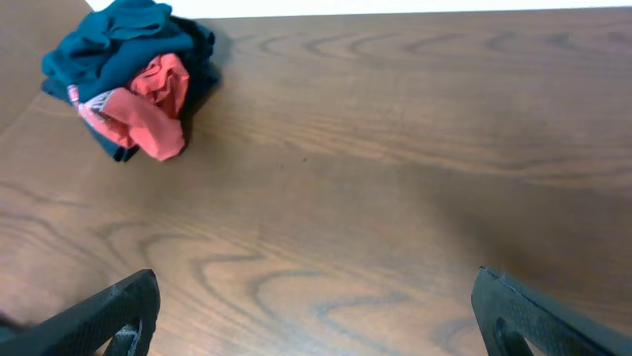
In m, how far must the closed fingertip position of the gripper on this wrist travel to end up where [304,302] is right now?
0.33

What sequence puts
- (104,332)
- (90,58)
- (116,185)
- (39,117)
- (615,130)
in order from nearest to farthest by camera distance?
(104,332) → (615,130) → (90,58) → (116,185) → (39,117)

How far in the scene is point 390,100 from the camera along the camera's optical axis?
0.52 metres

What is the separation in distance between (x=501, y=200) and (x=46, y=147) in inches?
34.41

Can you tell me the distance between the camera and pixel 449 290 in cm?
36.3

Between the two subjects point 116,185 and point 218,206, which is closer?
point 218,206

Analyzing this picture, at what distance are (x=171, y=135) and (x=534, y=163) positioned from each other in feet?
1.80

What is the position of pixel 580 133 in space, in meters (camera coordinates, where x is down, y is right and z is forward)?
(-0.056, 0.348, 0.414)

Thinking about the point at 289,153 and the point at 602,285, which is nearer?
the point at 602,285

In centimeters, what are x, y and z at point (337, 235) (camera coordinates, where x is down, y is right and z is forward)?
(7.9, 3.2, 42.9)

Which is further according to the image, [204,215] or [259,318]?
[204,215]

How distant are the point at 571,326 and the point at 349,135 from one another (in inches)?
17.86

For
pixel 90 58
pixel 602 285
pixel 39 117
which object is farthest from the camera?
pixel 39 117

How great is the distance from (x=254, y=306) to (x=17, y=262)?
0.46 metres

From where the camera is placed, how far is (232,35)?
72.7cm

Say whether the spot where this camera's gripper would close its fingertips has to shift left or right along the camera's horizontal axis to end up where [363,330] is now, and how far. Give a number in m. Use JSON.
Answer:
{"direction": "right", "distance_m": 0.058}

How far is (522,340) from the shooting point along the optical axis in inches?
3.22

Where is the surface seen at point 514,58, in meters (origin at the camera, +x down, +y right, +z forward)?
(-0.185, 0.317, 0.499)

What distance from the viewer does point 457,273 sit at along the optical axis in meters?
0.37

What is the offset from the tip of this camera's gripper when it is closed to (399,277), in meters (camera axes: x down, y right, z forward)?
(0.086, 0.104, 0.289)

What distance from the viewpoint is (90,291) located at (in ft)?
1.59

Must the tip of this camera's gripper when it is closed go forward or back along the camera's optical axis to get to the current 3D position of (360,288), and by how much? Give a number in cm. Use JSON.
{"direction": "forward", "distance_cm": 29.4}

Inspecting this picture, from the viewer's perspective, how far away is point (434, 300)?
0.36 meters

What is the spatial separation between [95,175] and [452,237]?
24.88 inches

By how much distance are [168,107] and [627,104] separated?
0.69m

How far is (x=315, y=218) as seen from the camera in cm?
45.0

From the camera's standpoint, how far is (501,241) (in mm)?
374
